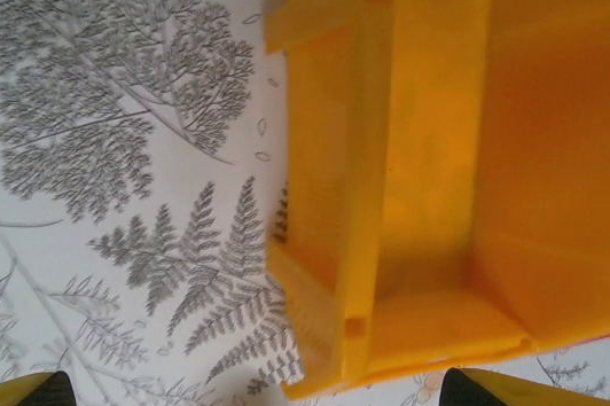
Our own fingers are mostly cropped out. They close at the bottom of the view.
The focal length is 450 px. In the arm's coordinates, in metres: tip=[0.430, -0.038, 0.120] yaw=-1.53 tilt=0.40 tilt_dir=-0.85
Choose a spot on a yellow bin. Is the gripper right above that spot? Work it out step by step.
Yellow bin: pixel (448, 243)
Going straight down, the gripper lands at: (179, 262)
Offset right in the image: about 0.133 m
Offset up in the image: about -0.003 m
Image right, in the arm's axes = (cos(yaw), sin(yaw)) = (cos(-1.53), sin(-1.53)) = (0.041, -0.999)
Image up, in the arm's axes = (-sin(yaw), cos(yaw)) = (0.999, 0.041)
Move = offset right * image right + offset up * image up = 0.133 * (0.041, -0.999) + (-0.003) * (0.999, 0.041) = (0.002, -0.133) m
Target = tip + move = (0.430, -0.038) + (0.002, -0.133) = (0.432, -0.171) m
Length of the move = sqrt(0.002^2 + (-0.133)^2) = 0.133 m
Lined up (within 0.02 m)? 0.133 >= 0.02, so no
